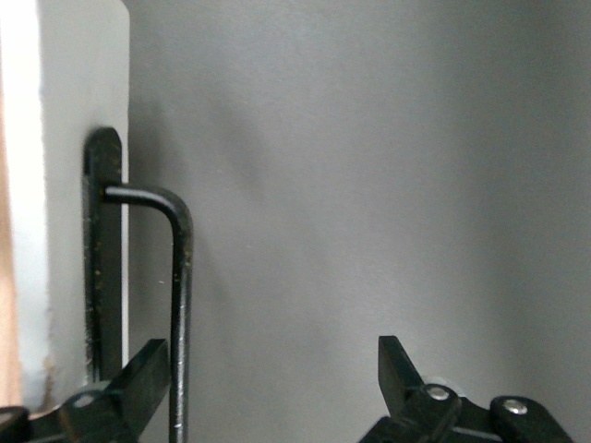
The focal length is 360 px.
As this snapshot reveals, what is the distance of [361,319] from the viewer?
0.986ft

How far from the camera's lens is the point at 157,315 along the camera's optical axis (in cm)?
28.5

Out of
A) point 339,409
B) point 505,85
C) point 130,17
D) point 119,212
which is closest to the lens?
point 119,212

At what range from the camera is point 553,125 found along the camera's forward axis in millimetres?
280

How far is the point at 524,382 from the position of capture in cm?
32.5

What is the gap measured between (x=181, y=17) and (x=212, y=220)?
144 mm

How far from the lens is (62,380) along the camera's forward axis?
12.2 centimetres

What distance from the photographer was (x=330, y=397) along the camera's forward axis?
31.3cm

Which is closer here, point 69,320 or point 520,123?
point 69,320

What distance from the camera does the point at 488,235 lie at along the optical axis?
0.966ft

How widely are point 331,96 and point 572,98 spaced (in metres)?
0.190

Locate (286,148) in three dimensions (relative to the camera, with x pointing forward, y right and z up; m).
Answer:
(0.268, -0.009, 0.058)

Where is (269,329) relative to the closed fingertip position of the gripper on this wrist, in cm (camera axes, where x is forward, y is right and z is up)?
(13.1, -1.4, -2.3)

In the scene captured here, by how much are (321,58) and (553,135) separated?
0.636 feet

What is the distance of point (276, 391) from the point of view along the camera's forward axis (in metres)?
0.307

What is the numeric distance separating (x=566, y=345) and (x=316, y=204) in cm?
26.4

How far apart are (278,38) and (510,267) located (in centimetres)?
26.2

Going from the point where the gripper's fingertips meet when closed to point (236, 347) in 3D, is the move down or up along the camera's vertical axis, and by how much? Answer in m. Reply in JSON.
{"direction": "down", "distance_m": 0.039}

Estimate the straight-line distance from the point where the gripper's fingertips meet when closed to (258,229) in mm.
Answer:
131

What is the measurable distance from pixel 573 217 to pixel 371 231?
173mm

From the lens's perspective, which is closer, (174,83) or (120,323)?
(120,323)

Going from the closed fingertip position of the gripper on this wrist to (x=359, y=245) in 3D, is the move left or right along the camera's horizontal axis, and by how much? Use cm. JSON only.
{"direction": "right", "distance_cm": 6.0}

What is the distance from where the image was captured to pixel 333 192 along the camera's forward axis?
0.278m

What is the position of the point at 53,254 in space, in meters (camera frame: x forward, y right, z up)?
(0.112, -0.077, -0.009)

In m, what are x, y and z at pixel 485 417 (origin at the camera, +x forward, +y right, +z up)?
(0.100, 0.053, -0.054)

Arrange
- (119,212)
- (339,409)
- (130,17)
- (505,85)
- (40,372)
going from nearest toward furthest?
(40,372)
(119,212)
(130,17)
(505,85)
(339,409)

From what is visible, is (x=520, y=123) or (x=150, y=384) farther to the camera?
(x=520, y=123)
